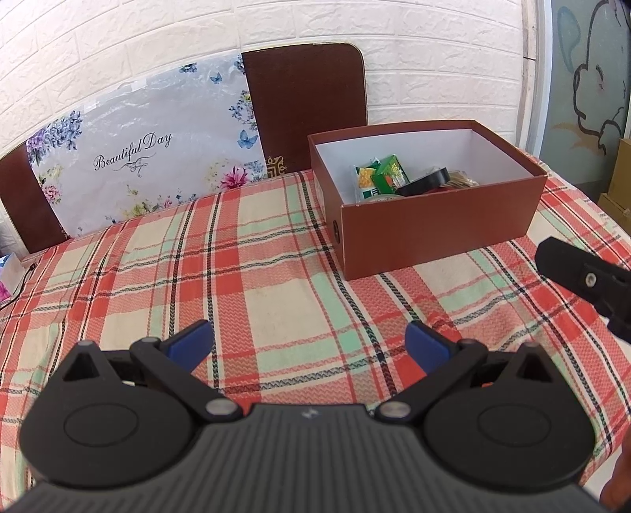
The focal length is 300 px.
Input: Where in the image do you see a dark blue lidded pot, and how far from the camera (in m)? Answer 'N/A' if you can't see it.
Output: N/A
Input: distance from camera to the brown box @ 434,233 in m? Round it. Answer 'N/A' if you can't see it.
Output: The brown box @ 434,233 is at a depth of 0.28 meters.
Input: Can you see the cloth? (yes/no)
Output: yes
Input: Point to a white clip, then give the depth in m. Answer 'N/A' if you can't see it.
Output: N/A
